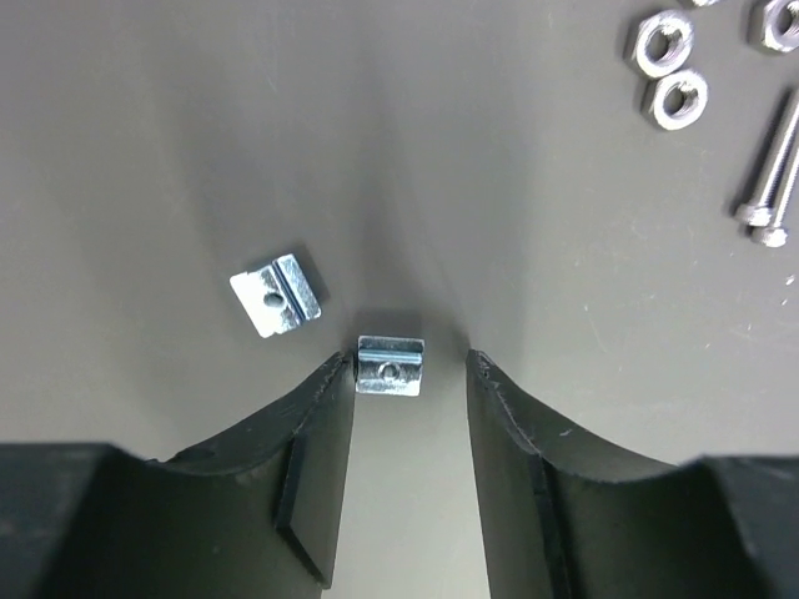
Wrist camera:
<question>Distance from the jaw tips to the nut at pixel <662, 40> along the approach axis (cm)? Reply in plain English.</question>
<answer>In the pointing direction, the distance still to close between the jaws and the nut at pixel <662, 40> is 4.3 centimeters.</answer>
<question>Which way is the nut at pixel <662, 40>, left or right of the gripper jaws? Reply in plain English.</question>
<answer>For alignment with the nut at pixel <662, 40>, the direction of travel is right.</answer>
